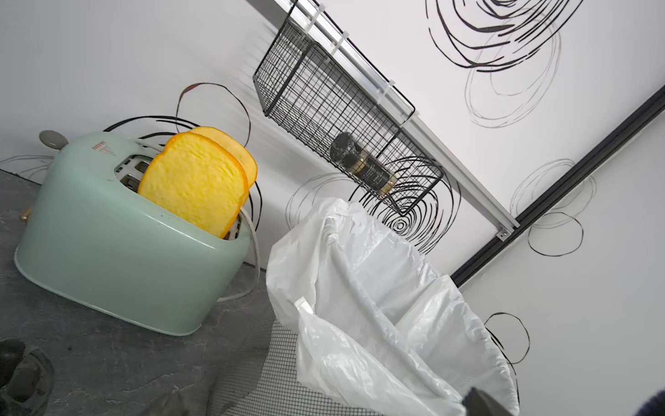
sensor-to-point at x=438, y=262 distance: 35 in.
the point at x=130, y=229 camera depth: 12 in.
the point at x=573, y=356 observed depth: 27 in.
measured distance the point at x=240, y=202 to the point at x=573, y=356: 31 in.
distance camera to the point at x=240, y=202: 15 in.
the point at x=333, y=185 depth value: 26 in.
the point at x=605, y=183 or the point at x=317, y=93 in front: The point at x=317, y=93.
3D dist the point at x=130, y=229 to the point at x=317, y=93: 13 in.
